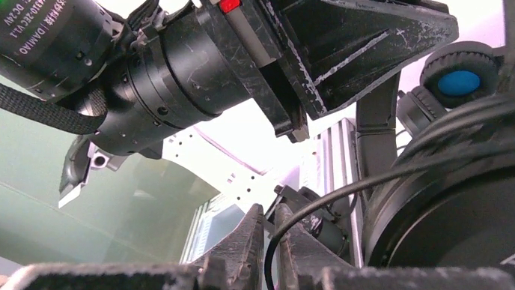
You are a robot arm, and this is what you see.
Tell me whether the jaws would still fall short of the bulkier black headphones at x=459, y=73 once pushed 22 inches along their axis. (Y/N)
N
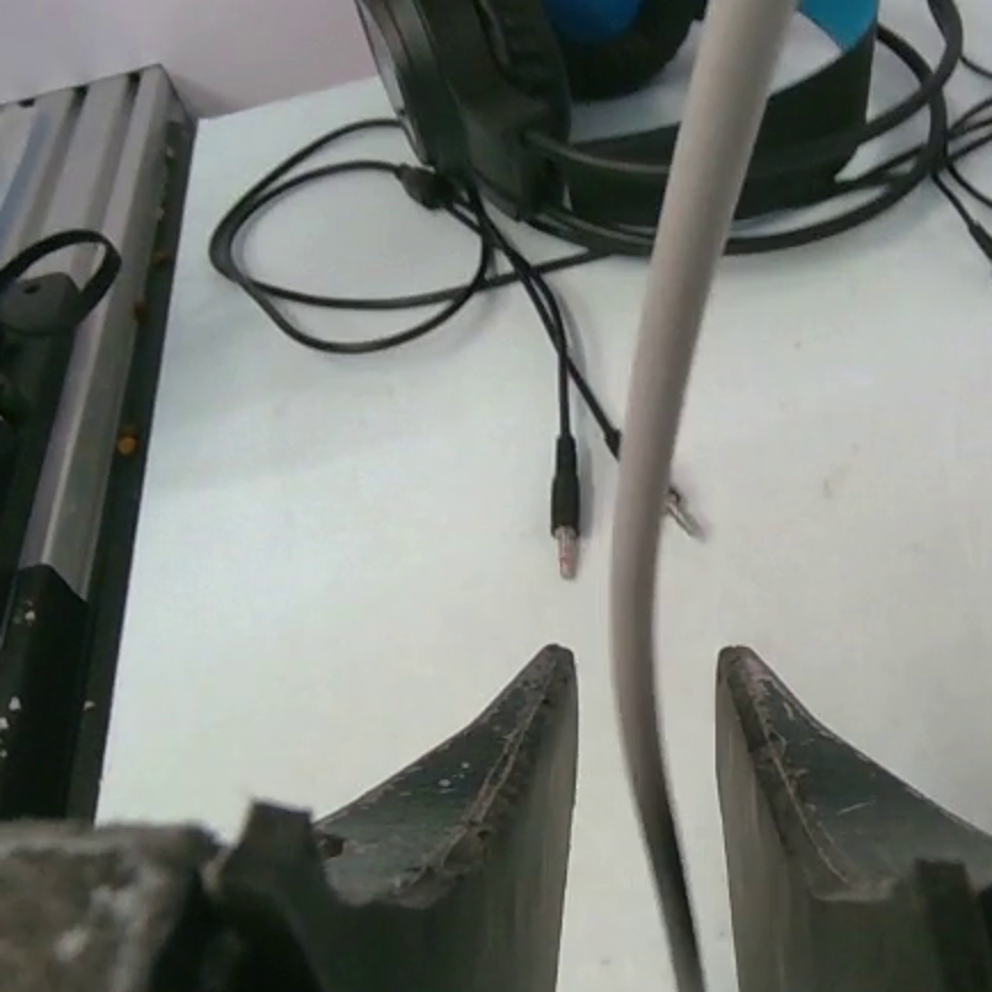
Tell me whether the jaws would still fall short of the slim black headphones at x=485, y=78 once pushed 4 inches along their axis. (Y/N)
Y
